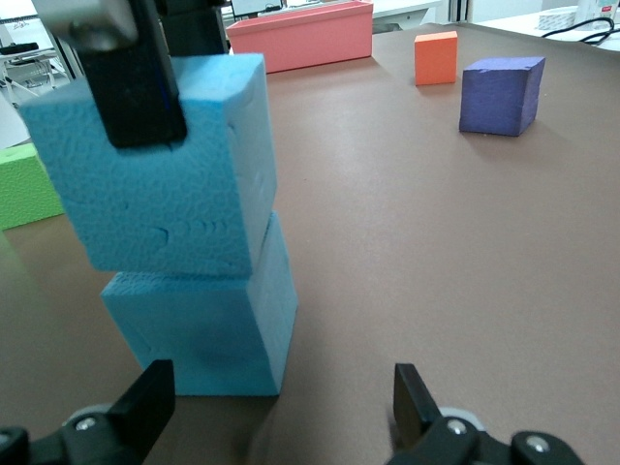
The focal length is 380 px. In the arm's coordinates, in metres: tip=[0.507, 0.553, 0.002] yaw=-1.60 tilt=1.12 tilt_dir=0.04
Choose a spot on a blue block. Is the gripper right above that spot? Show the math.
Blue block: at (500, 86)
Spot straight below the gripper: (287, 370)
Gap right in the picture ≈ 0.199 m
Gap up in the picture ≈ 0.259 m
Picture right, in the arm's axes = (cos(yaw), sin(yaw)) = (cos(-1.60), sin(-1.60)) = (-0.029, -1.000)
Picture up, in the arm's axes = (-sin(yaw), cos(yaw)) = (1.000, -0.029)
Move = gap right × picture right + gap up × picture up = 0.199 × (-0.029, -1.000) + 0.259 × (1.000, -0.029) = (0.253, -0.207) m
New position = tip + move = (0.507, 0.553) + (0.253, -0.207) = (0.760, 0.346) m
Length of the move = √(0.253² + (-0.207)²) = 0.327 m
Lined up (within 0.02 m)? 0.327 ≥ 0.02, so no
